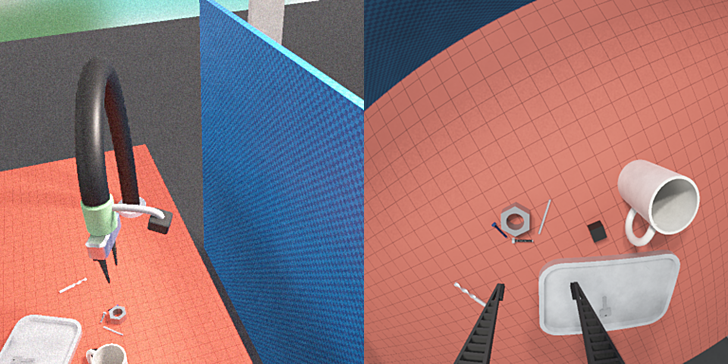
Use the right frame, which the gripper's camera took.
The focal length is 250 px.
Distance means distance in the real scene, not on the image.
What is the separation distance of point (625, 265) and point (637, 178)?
6.54 inches

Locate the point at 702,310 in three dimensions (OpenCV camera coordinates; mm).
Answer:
(349, 281, 425)

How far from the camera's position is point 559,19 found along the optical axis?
28.8 cm

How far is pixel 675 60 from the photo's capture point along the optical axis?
0.305m

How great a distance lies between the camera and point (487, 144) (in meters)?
0.325

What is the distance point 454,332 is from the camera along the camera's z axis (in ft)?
1.329

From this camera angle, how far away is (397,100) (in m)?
0.302

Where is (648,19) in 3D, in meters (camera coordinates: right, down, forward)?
(0.153, -0.236, 0.290)

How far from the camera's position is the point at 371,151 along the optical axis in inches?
12.46

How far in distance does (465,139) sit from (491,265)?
0.645ft

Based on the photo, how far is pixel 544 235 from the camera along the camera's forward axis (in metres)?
0.360

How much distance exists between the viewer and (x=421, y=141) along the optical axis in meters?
0.319

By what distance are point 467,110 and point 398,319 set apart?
438 mm

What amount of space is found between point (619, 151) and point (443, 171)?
0.812 feet

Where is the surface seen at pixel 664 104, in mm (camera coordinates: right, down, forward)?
(171, -110, 321)

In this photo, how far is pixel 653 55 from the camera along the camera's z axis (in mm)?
304

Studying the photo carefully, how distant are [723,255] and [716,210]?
111 mm
